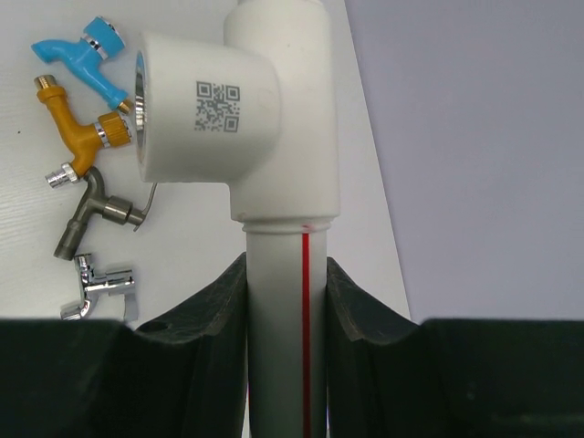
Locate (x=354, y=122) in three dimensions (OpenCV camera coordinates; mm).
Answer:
(110, -172, 640)

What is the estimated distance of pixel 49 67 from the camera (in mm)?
387

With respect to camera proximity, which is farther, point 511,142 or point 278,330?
point 511,142

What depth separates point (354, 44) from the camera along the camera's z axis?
2.106 feet

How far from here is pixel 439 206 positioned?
0.607m

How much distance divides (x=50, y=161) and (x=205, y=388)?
0.427 metres

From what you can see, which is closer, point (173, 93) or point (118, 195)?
point (173, 93)

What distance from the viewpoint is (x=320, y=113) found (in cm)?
10.2

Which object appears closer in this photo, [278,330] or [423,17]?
[278,330]

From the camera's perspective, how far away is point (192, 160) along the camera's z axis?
87 mm

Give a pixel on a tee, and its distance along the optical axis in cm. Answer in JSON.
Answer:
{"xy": [227, 109], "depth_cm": 8.5}

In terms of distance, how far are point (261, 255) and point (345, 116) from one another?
56.5cm

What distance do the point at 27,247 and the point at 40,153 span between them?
4.05 inches

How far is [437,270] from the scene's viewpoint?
651 millimetres

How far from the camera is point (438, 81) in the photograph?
21.23 inches

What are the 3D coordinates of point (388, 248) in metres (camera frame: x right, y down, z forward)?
(0.184, 0.059, 0.695)

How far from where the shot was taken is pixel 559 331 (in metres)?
0.034

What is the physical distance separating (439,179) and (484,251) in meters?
0.135
